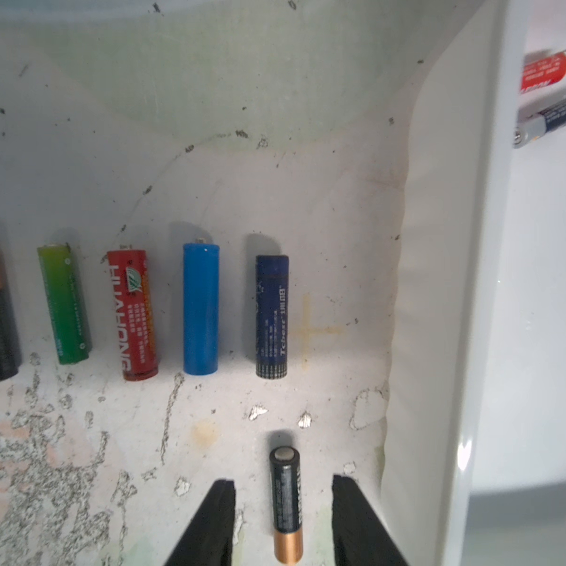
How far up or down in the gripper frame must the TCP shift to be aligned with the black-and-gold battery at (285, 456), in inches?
Move the gripper 1.3 inches down.
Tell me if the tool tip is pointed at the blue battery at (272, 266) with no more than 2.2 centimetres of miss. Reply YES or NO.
NO.
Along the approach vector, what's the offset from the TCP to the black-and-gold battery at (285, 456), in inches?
About 1.3 inches.
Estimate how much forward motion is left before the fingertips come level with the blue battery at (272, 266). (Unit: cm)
I'd say 5.3 centimetres.
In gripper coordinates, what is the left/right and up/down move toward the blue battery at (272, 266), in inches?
You'd move 0.2 inches left and 1.7 inches up.
